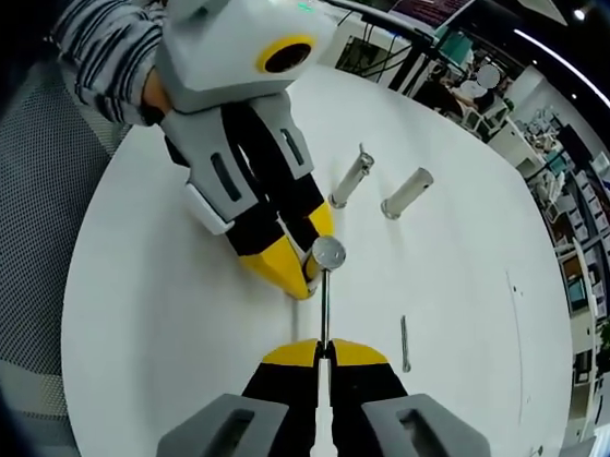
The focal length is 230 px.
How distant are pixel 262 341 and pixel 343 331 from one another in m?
0.063

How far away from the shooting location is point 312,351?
92 millimetres

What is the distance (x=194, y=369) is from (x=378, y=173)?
0.275 metres

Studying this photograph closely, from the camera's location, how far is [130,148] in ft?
0.621

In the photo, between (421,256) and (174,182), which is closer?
(174,182)

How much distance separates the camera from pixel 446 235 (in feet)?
0.852

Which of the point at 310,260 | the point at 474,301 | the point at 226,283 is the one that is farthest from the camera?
the point at 474,301

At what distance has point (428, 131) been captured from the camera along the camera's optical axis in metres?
0.403

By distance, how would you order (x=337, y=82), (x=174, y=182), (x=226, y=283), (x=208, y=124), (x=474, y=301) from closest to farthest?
(x=208, y=124) → (x=226, y=283) → (x=174, y=182) → (x=474, y=301) → (x=337, y=82)

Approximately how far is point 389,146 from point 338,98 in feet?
0.404

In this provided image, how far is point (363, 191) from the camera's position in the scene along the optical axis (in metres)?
0.247

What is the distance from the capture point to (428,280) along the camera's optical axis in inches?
8.47

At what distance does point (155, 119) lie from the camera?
117 millimetres

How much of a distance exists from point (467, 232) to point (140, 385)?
412mm

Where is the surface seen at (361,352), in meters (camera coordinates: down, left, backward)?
(0.054, -0.024, -0.088)

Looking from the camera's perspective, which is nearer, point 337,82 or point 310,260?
point 310,260

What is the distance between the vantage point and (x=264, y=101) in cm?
12.6

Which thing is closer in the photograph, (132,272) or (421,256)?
(132,272)

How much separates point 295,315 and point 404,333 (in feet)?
0.335

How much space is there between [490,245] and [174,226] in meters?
0.430

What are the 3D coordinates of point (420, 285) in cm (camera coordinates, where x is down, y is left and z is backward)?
(5.7, -11.8, -21.0)

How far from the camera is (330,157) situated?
25.9cm

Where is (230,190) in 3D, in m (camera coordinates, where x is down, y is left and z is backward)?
(-0.019, 0.037, -0.109)
